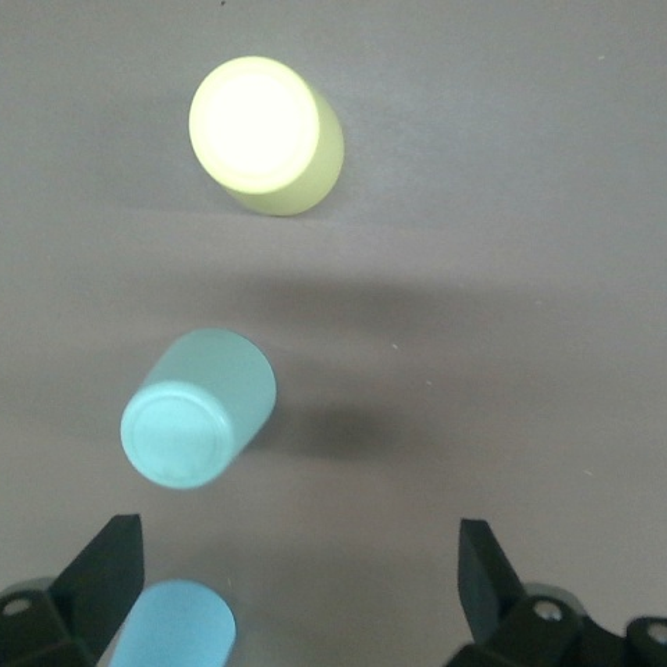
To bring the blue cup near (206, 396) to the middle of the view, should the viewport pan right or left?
left
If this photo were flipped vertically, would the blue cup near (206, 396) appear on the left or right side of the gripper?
left
